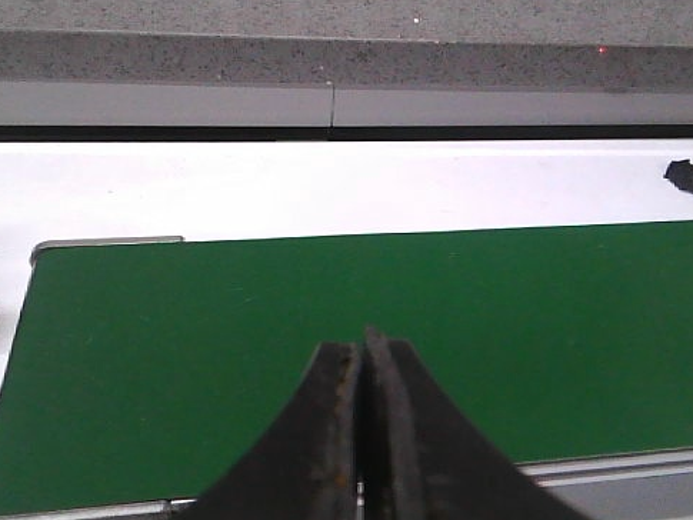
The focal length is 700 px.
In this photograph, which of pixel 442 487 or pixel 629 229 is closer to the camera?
pixel 442 487

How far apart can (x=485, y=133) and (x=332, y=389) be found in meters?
0.530

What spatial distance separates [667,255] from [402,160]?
0.226m

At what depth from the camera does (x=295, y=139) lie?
58.2 centimetres

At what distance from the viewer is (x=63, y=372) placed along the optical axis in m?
0.327

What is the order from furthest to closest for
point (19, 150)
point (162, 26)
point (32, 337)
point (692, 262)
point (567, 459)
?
1. point (19, 150)
2. point (162, 26)
3. point (692, 262)
4. point (32, 337)
5. point (567, 459)

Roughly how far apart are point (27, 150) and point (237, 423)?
33.5 cm

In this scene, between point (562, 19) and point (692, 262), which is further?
point (562, 19)

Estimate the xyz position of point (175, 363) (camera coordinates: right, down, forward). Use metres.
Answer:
(-0.081, 0.049, 0.335)

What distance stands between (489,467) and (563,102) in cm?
55.8

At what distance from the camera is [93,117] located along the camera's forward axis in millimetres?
549

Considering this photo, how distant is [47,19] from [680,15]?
1.649 feet

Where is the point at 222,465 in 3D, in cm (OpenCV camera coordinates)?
(-5.2, 8.6, 30.1)

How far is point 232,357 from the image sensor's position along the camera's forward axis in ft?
1.115

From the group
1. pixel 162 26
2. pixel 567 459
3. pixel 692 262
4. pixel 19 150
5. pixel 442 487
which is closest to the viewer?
pixel 442 487

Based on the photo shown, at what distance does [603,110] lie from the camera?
0.598 m

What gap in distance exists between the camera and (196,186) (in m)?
0.525

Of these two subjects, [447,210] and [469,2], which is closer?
[447,210]

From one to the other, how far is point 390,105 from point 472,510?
522 millimetres

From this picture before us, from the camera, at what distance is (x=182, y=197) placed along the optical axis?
1.688 ft

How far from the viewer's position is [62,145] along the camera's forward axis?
54.8cm

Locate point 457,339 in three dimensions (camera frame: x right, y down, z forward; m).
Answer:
(0.057, 0.040, 0.357)

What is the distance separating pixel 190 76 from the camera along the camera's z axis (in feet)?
1.718
